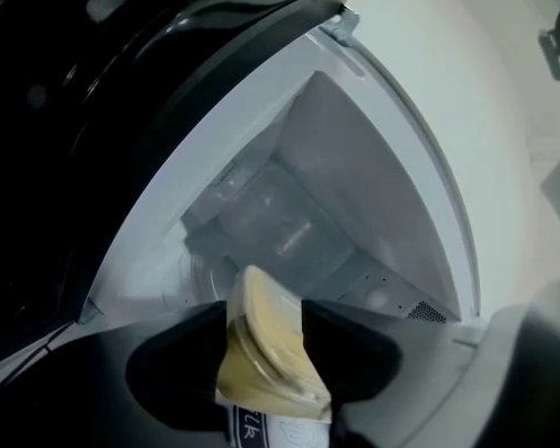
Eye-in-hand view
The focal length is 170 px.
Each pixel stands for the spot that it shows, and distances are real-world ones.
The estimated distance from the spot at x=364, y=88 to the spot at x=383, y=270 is 30 centimetres.
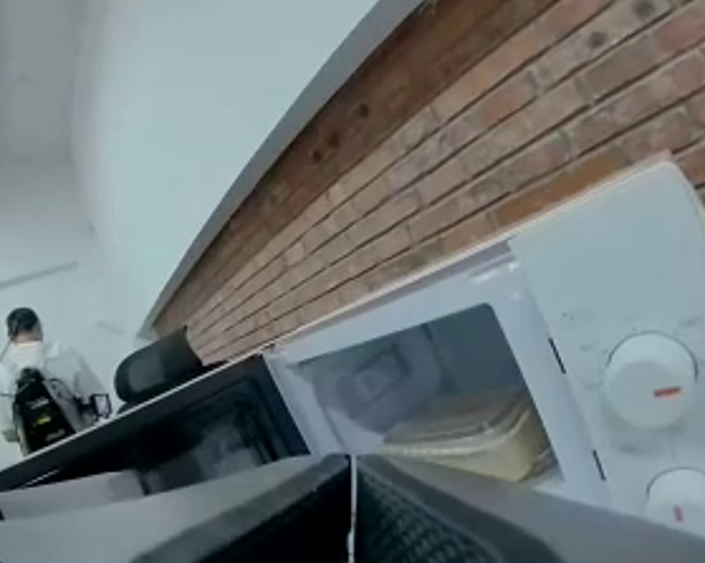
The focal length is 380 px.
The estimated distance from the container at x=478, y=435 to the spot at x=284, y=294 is 101 centimetres.
